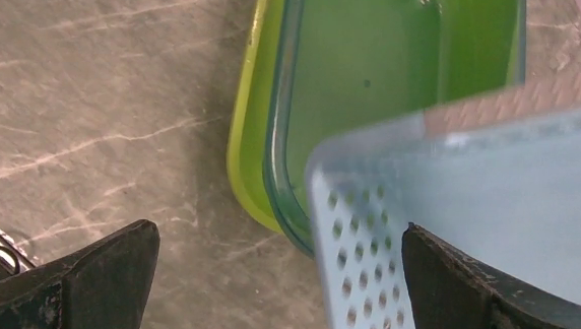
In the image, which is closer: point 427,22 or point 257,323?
point 257,323

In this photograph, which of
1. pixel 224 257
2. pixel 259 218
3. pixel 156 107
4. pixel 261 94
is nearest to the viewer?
pixel 261 94

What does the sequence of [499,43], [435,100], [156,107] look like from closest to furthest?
[156,107], [499,43], [435,100]

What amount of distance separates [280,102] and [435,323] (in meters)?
0.212

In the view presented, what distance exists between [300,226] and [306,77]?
7.40 inches

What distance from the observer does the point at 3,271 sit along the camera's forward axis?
0.342 metres

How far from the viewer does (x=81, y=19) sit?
367 mm

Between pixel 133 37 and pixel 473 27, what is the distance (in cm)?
35.3

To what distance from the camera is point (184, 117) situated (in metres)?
0.402

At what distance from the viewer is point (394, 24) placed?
47.8cm

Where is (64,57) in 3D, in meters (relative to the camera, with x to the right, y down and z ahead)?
(-0.185, -0.088, 0.363)

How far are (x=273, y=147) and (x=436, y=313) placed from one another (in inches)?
7.83

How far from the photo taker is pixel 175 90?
398 mm

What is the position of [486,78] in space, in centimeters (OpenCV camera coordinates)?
(20.6, -9.0, 46.0)

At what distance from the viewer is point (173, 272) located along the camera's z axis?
1.317 feet

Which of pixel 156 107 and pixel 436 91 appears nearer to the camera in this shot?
pixel 156 107

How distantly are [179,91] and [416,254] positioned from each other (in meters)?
0.317

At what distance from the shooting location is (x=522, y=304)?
7.8cm

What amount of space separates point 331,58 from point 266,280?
23.4 cm

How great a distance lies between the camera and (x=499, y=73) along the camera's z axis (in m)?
0.449

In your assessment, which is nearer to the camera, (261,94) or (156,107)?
(261,94)

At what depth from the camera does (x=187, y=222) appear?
0.406 metres

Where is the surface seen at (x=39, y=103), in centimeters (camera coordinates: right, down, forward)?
(-20.3, -5.0, 35.6)
